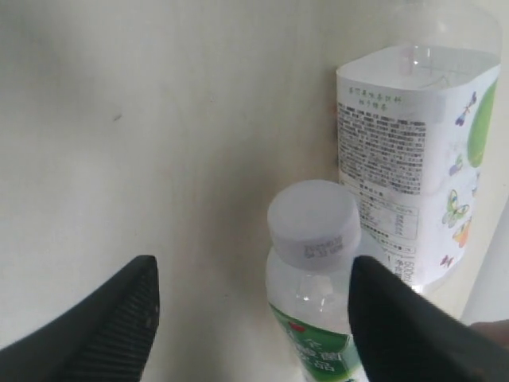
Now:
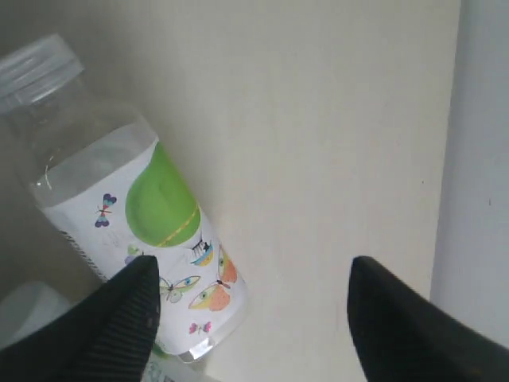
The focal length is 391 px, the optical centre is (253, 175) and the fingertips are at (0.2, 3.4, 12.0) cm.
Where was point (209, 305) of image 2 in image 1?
[460, 239]
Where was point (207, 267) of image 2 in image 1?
[474, 200]
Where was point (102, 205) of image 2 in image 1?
[469, 102]
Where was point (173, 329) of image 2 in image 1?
[433, 257]
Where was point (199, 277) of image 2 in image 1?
[468, 207]
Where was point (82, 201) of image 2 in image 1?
[462, 91]
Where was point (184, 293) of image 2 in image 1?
[458, 220]
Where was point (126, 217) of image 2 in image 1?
[472, 122]
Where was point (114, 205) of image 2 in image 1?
[473, 106]
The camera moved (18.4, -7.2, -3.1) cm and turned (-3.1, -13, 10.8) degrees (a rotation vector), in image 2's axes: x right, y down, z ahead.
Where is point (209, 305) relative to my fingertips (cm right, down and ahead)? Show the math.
Match in image 1: (460, 239)
Lens distortion: small
With the camera's turn undone = (460, 239) rotated by (3.1, 13, -10.8) degrees = (598, 171)
Shift in x = 598 - 209 = 389 px
Pixels from centre = 598 - 253 = 345 px
Depth = (focal length × move right - pixels from centre × move ahead) / shift = (391 × 18.4 - 345 × (-3.1)) / 389 = (7194.4 - (-1069.5)) / 389 = 8263.9 / 389 = 21.2 cm
Right of the camera = (x - centre x) × depth / focal length = (209 - 253) × 21.2 / 391 = -2.4 cm
Down from the camera = (y - centre y) × depth / focal length = (305 - 175) × 21.2 / 391 = 7.0 cm
Offset = (right, down, depth) - fingertips = (-2.4, 7.0, 21.2) - (0.2, 3.4, 12.0) = (-2.6, 3.6, 9.2) cm
If I closed now, would that point be between the fingertips? no
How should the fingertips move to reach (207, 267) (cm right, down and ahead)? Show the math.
Match in image 1: (474, 200)
Lens distortion: small
With the camera's turn undone = (474, 200) rotated by (3.1, 13, -10.8) degrees = (610, 123)
Shift in x = 610 - 207 = 403 px
Pixels from centre = 610 - 253 = 357 px
Depth = (focal length × move right - pixels from centre × move ahead) / shift = (391 × 18.4 - 357 × (-3.1)) / 403 = (7194.4 - (-1106.7)) / 403 = 8301.1 / 403 = 20.6 cm
Right of the camera = (x - centre x) × depth / focal length = (207 - 253) × 20.6 / 391 = -2.4 cm
Down from the camera = (y - centre y) × depth / focal length = (267 - 175) × 20.6 / 391 = 4.8 cm
Offset = (right, down, depth) - fingertips = (-2.4, 4.8, 20.6) - (0.2, 3.4, 12.0) = (-2.6, 1.4, 8.6) cm
If I closed now, would that point be between the fingertips? no
